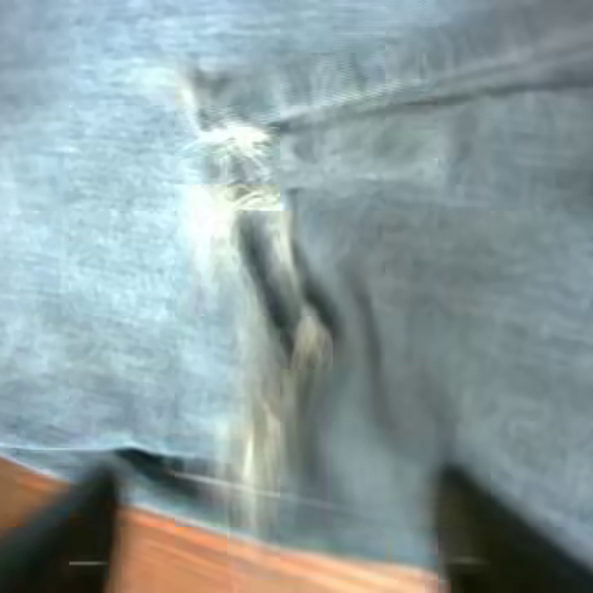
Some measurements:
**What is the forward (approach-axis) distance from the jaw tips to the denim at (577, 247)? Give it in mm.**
66 millimetres

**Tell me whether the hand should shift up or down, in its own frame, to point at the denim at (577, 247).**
up

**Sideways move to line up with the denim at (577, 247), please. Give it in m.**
right: 0.082 metres

